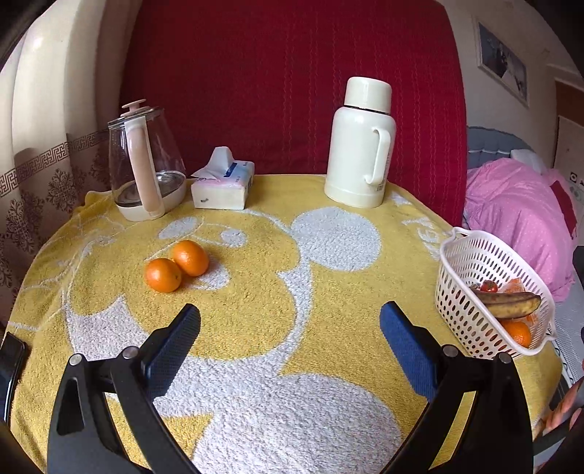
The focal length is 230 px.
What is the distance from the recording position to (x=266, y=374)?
15.8 centimetres

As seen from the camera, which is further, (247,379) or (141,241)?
(141,241)

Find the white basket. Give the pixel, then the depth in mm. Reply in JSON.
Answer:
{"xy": [471, 255], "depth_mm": 233}

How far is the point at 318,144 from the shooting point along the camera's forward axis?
84.7 centimetres

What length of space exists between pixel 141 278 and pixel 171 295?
0.056 metres

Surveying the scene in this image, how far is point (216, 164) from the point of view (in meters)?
0.402

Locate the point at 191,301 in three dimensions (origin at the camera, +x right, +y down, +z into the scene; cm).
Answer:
(-10.3, 6.3, 21.3)

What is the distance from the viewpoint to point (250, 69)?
2.311 feet

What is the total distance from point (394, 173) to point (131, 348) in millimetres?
1047

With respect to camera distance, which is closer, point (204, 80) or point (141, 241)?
point (141, 241)

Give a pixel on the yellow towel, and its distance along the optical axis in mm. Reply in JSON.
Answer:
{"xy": [256, 292], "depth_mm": 231}

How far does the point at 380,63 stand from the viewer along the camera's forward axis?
725 millimetres

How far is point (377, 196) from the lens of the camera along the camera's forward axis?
41.1 cm

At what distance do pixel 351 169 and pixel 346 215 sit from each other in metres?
0.089

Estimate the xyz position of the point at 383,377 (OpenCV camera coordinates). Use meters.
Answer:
(0.080, 0.116, 0.154)

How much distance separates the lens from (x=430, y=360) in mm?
61

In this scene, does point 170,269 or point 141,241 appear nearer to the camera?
point 170,269

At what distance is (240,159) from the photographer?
0.843 m

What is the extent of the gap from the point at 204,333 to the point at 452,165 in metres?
1.267
